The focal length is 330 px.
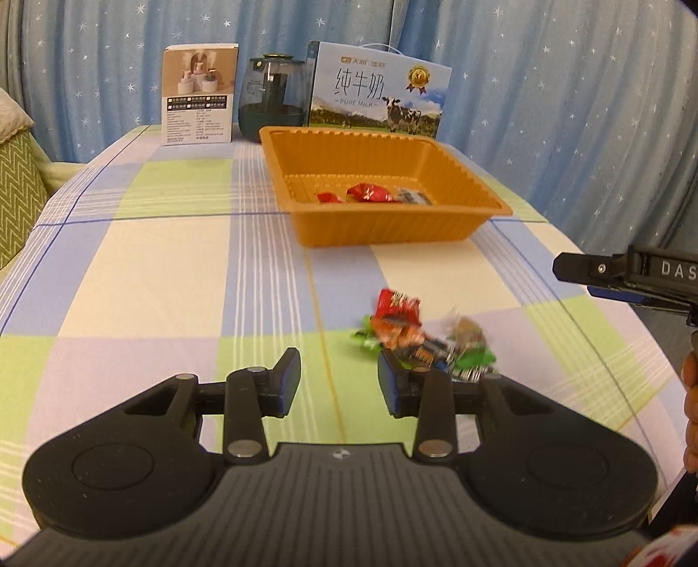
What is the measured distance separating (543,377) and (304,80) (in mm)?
586

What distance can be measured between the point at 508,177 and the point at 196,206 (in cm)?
88.3

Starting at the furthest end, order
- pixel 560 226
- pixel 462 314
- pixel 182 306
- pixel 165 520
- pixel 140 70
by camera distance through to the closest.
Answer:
pixel 560 226
pixel 140 70
pixel 462 314
pixel 182 306
pixel 165 520

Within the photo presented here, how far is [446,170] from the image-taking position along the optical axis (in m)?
0.440

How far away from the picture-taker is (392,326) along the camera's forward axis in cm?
24.3

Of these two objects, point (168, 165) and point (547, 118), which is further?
point (547, 118)

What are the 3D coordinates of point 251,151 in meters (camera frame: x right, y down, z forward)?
(-0.152, -0.214, 0.515)

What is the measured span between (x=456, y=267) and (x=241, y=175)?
12.30 inches

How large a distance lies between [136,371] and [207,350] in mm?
56

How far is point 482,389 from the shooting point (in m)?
0.087

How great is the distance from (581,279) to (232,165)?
46.8 cm

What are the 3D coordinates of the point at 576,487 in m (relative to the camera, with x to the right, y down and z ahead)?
(0.044, 0.040, 0.039)

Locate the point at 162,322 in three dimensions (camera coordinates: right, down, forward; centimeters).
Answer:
(-13.9, 3.6, 22.6)

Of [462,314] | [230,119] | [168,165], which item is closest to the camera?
[462,314]

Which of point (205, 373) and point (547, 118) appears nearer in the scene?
point (205, 373)

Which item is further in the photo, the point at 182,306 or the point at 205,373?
the point at 182,306

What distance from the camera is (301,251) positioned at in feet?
1.063

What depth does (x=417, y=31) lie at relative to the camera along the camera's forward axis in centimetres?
66.6

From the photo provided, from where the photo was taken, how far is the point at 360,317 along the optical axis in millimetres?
268

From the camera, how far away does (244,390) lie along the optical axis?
85mm

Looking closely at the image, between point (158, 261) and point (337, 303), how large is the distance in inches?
6.90

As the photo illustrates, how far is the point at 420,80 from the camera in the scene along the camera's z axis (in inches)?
21.36

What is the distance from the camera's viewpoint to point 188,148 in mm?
499
